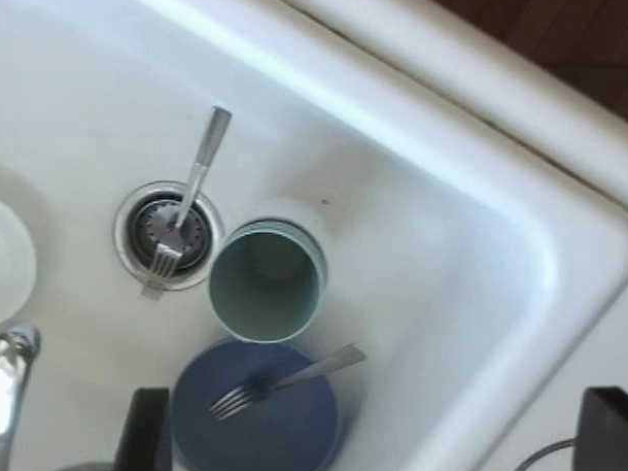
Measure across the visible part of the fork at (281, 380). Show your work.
Actual size: about 16.2 cm
Edges: (210, 411), (357, 348)
Apparent size = sqrt((357 - 210)^2 + (411 - 348)^2) = 160 px
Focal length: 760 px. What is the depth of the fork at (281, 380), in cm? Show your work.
Depth = focal length * actual size / apparent size = 760 * 16.2 / 160 = 77.0 cm
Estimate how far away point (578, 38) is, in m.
1.349
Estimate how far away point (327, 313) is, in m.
0.758
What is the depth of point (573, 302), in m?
0.545
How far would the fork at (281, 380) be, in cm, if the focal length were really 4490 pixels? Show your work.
Depth = focal length * actual size / apparent size = 4490 * 16.2 / 160 = 454.6 cm
